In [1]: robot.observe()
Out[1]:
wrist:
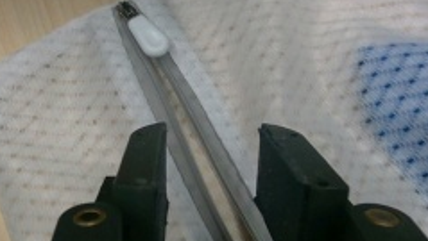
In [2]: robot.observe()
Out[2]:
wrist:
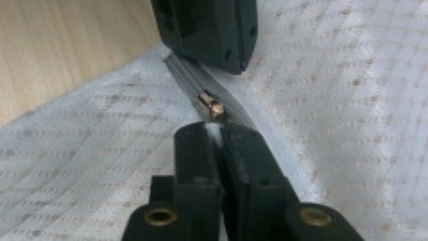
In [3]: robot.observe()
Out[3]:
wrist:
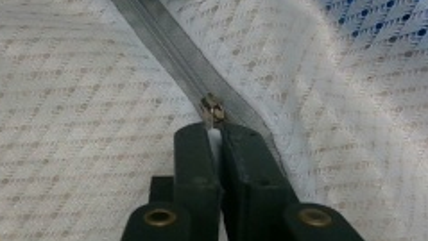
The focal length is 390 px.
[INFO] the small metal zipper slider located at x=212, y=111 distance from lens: 0.10 metres
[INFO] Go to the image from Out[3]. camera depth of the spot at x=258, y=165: 0.08 metres
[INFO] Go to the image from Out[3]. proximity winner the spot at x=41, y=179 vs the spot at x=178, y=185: the spot at x=178, y=185
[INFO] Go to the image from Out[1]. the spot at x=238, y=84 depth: 0.15 metres
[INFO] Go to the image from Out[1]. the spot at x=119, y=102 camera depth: 0.15 metres
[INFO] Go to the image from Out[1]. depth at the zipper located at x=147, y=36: 0.15 metres
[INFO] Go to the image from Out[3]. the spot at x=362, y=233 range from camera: 0.12 metres
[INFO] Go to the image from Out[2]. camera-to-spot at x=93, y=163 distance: 0.11 metres
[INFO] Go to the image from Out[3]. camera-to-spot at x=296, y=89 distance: 0.13 metres
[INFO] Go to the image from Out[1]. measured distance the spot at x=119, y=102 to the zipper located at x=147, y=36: 0.03 metres
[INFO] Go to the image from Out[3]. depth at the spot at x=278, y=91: 0.13 metres
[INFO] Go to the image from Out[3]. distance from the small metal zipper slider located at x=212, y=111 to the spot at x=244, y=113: 0.01 metres
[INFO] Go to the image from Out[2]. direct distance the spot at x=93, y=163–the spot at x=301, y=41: 0.08 metres
